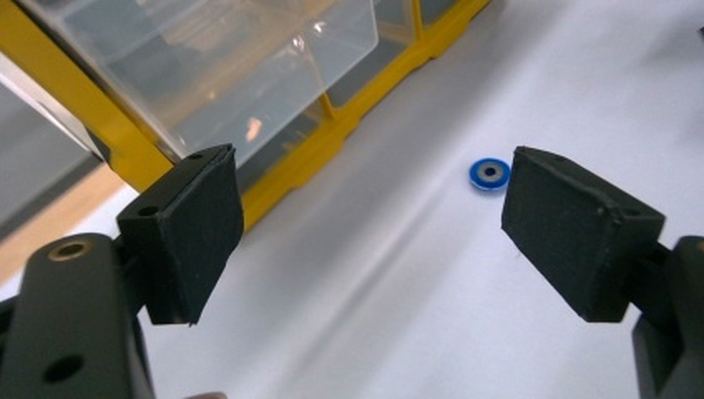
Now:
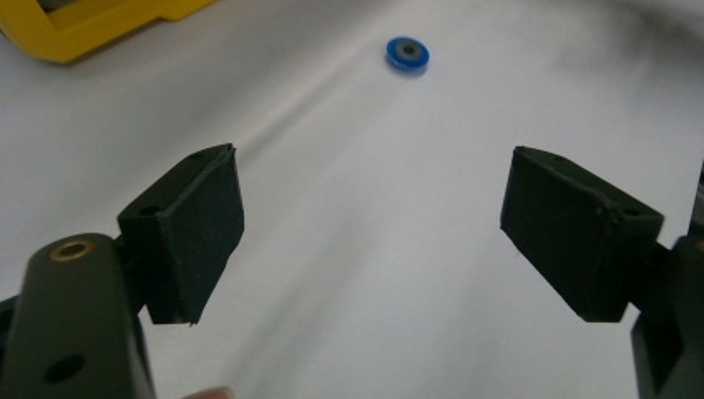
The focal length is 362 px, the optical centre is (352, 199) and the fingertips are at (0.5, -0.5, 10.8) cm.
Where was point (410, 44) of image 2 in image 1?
[491, 166]
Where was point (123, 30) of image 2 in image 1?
[269, 207]
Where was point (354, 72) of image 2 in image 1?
[442, 202]
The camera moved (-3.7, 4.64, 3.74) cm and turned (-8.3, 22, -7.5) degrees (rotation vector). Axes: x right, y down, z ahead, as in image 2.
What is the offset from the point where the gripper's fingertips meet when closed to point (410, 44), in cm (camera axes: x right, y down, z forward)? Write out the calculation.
Match in image 1: (491, 166)
Lens distortion: small
Without the rotation = (491, 166) rotated by (8.3, -22, 7.5) degrees = (353, 125)
Parallax in y = 125 − 44 = 81 px
Pixels from centre = 125 − 199 = -74 px
Depth = (focal length × move down − pixels from centre × move ahead) ÷ parallax = (362 × 4.64 − (-74) × 3.74) ÷ 81 = (1679.68 − (-276.76)) ÷ 81 = 1956.44 ÷ 81 = 24.2 cm
Right of the camera = (x − centre x) × depth ÷ focal length = (410 − 352) × 24.2 ÷ 362 = 3.9 cm
Down from the camera = (y − centre y) × depth ÷ focal length = (44 − 199) × 24.2 ÷ 362 = -10.4 cm
From the fingertips = (right, down, depth) − fingertips = (3.9, -10.4, 24.2) − (0.5, -0.5, 10.8) = (3.4, -9.9, 13.4) cm
Between the fingers? no
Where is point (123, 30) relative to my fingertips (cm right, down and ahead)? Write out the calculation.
Match in image 1: (269, 207)
Lens distortion: small
Without the rotation = (269, 207) rotated by (8.3, -22, 7.5) degrees = (101, 127)
Parallax in y = 127 − 30 = 97 px
Pixels from centre = 127 − 199 = -72 px
Depth = (focal length × move down − pixels from centre × move ahead) ÷ parallax = (362 × 4.64 − (-72) × 3.74) ÷ 97 = (1679.68 − (-269.28)) ÷ 97 = 1948.96 ÷ 97 = 20.1 cm
Right of the camera ≈ -12.9 cm
Down from the camera ≈ -9.5 cm
From the fingertips = (right, down, depth) − fingertips = (-12.9, -9.5, 20.1) − (0.5, -0.5, 10.8) = (-13.4, -9.0, 9.3) cm
Between the fingers? no
